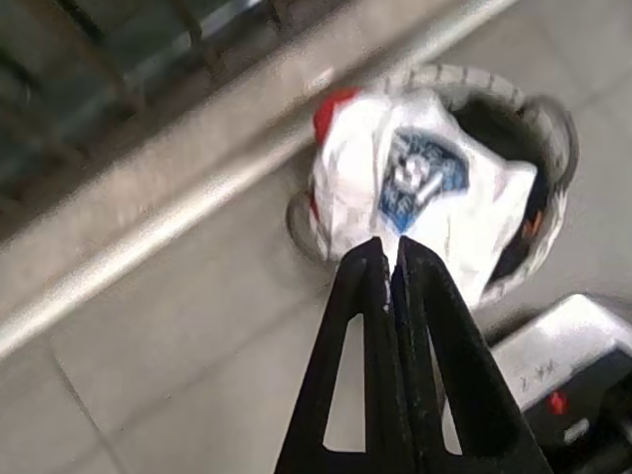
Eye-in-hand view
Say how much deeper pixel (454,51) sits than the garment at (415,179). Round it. approximately 16 inches
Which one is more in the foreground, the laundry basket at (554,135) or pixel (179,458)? the laundry basket at (554,135)
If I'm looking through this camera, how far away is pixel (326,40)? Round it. approximately 46 inches
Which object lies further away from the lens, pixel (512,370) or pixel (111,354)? pixel (111,354)
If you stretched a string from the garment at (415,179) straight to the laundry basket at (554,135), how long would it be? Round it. approximately 10 inches
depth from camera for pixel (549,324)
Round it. approximately 39 inches
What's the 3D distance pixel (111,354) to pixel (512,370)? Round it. approximately 31 inches
